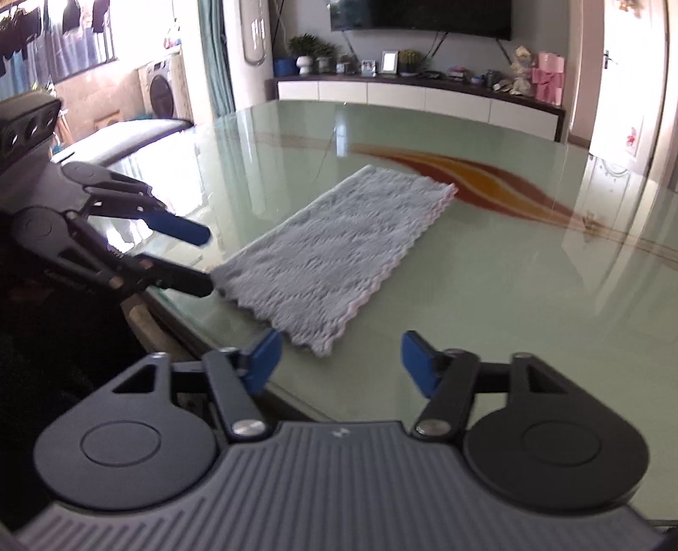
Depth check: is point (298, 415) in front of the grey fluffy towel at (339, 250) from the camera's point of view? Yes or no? yes
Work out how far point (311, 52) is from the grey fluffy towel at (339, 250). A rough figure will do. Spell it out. two hundred forty-three centimetres
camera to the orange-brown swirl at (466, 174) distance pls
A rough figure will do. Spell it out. thirty-six centimetres
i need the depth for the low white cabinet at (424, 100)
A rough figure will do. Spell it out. one hundred fifty-seven centimetres
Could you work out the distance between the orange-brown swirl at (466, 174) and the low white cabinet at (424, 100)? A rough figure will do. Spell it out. one hundred forty-nine centimetres
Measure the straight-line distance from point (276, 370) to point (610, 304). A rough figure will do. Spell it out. twenty-five centimetres
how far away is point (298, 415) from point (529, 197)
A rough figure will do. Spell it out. thirty-three centimetres
